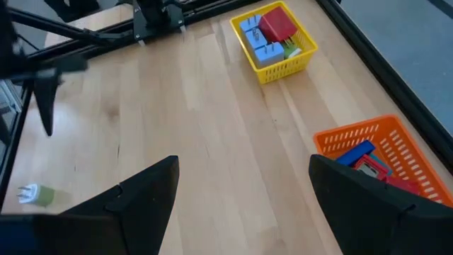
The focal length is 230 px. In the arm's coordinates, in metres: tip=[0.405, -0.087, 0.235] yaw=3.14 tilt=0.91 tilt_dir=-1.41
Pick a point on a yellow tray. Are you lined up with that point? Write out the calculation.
Yellow tray: at (274, 35)
Going straight down, the gripper lands at: (269, 227)
Gap right in the picture: about 0.042 m
Gap up in the picture: about 0.302 m
Picture right, in the arm's axes = (cos(yaw), sin(yaw)) = (cos(3.14), sin(3.14)) = (-1.000, 0.002)
Picture up, in the arm's axes = (-sin(yaw), cos(yaw)) = (-0.002, -1.000)
Move = gap right * picture right + gap up * picture up = 0.042 * (-1.000, 0.002) + 0.302 * (-0.002, -1.000) = (-0.043, -0.302) m
Target = tip + move = (0.405, -0.087) + (-0.043, -0.302) = (0.362, -0.389) m
Distance to move = sqrt((-0.043)^2 + (-0.302)^2) = 0.305 m
Lined up (within 0.02 m)? 0.305 >= 0.02, so no
